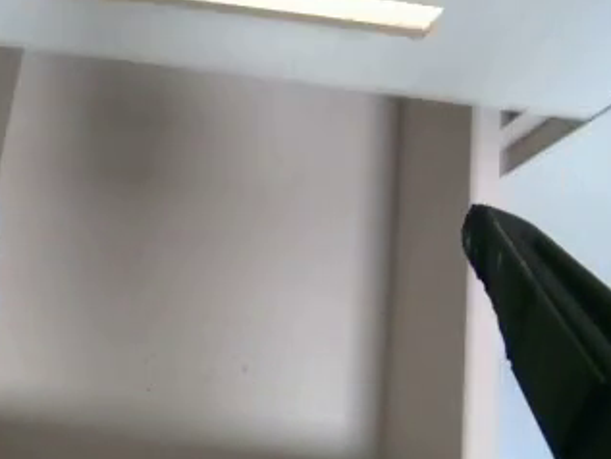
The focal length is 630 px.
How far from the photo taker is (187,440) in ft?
1.526

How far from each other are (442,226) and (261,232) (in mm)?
137

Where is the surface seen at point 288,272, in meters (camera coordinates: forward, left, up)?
(0.495, 0.015, -0.033)

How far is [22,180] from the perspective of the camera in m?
0.457

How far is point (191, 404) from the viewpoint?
47.1 cm

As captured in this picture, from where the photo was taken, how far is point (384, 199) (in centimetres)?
51.2

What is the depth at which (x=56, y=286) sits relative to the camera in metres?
0.461

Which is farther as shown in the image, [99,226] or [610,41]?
[99,226]

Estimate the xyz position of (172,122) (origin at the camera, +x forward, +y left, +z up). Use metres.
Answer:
(0.486, 0.104, 0.084)

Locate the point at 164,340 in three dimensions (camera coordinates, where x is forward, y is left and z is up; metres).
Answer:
(0.475, 0.108, -0.085)

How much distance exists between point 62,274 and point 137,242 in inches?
2.49

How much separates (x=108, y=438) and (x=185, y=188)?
199 mm

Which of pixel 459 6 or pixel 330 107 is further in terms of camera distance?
pixel 330 107

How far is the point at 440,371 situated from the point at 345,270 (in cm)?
11.7

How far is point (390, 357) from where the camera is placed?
49.7cm

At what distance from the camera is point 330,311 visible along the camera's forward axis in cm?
49.7

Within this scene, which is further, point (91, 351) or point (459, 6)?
point (91, 351)

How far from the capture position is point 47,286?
0.458 m

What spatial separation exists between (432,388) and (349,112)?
0.218 metres

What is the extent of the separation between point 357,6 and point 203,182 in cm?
27.1

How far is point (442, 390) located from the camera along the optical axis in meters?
0.407
